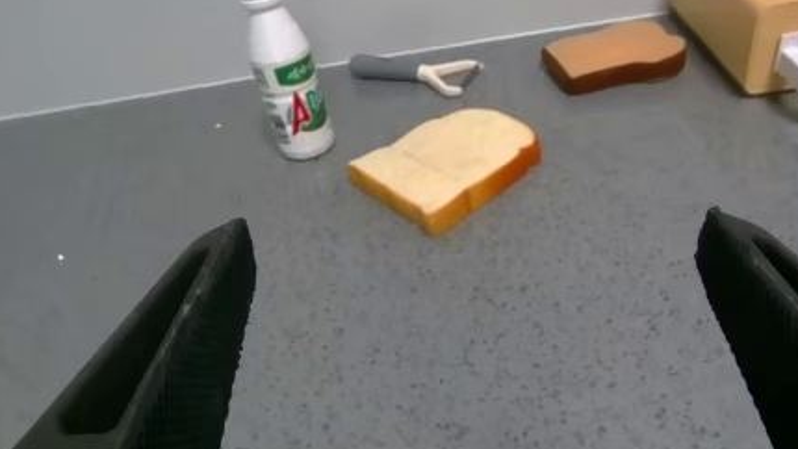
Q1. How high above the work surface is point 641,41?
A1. 2 cm

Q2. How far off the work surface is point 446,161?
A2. 2 cm

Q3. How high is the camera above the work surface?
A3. 27 cm

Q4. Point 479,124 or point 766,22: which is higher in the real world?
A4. point 766,22

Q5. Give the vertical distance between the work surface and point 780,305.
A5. 20 cm

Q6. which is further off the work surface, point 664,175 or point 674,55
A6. point 674,55

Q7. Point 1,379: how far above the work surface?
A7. 0 cm

